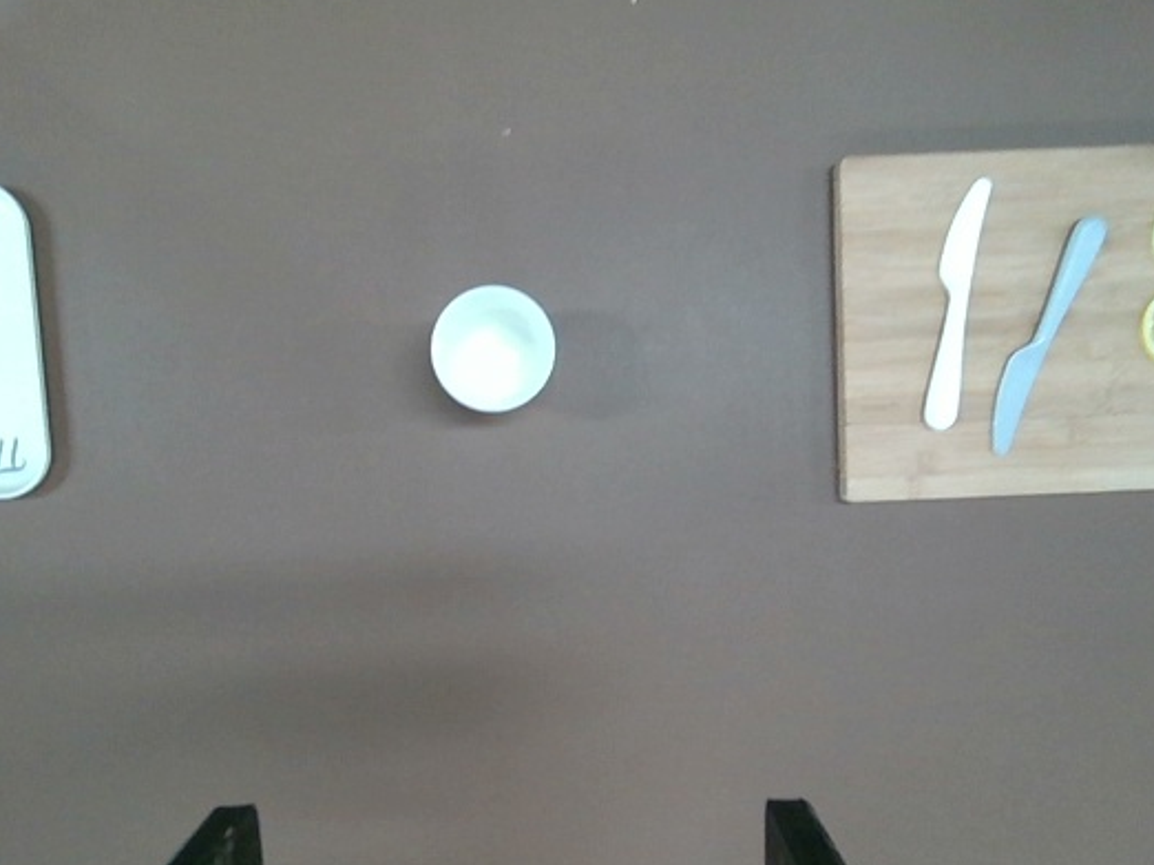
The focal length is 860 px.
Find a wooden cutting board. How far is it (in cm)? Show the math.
Position in the image: (1117, 423)
Edges: (1049, 151), (1062, 491)
Size in the image = √((1062 - 1049)² + (491 - 151)²) = 340 px
Actual size ≈ 23.8 cm
Depth = focal length × actual size / size in the image = 860 × 23.8 / 340 = 60.2 cm
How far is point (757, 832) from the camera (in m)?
0.64
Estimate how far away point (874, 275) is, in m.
0.59
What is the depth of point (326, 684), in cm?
62.5
